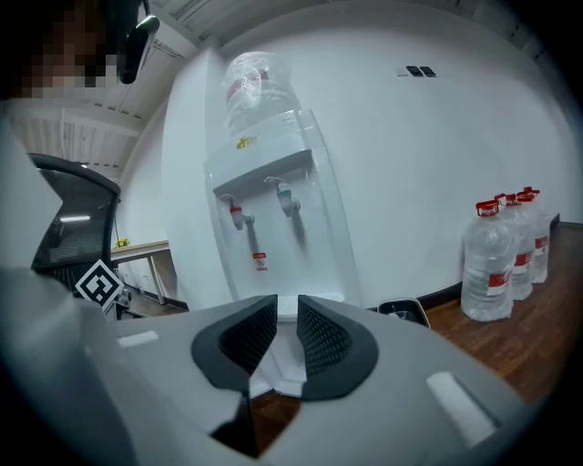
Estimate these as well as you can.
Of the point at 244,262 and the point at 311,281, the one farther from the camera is the point at 244,262.
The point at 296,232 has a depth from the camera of 275 mm.
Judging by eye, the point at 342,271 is 236 mm from the camera.
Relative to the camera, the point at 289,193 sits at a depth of 228 mm.
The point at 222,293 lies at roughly 556 mm from the camera.
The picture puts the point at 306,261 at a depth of 272 mm.
